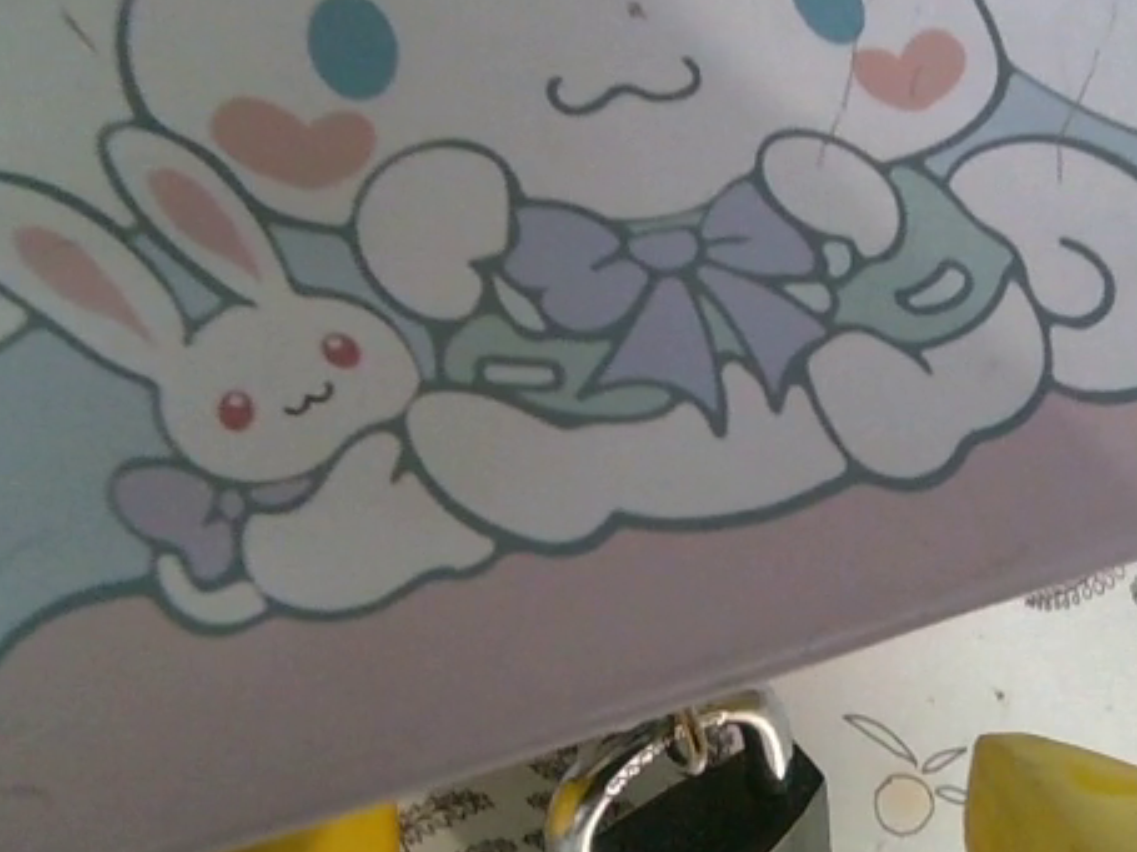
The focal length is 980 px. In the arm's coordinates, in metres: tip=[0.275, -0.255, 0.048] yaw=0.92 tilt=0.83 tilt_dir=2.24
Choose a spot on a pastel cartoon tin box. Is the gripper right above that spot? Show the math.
Pastel cartoon tin box: at (605, 211)
Going straight down, the gripper lands at: (654, 791)
Offset right in the image: about -0.015 m
Offset up in the image: about 0.036 m
Image right, in the arm's axes = (cos(yaw), sin(yaw)) = (cos(0.92), sin(0.92)) = (0.606, 0.796)
Image up, in the arm's axes = (-sin(yaw), cos(yaw)) = (-0.796, 0.606)
Move = offset right * image right + offset up * image up = -0.015 * (0.606, 0.796) + 0.036 * (-0.796, 0.606) = (-0.038, 0.010) m
Goal = tip + move = (0.275, -0.255) + (-0.038, 0.010) = (0.237, -0.245) m
Distance to move = sqrt((-0.038)^2 + 0.010^2) = 0.039 m
Lined up (within 0.02 m)? 0.039 >= 0.02, so no
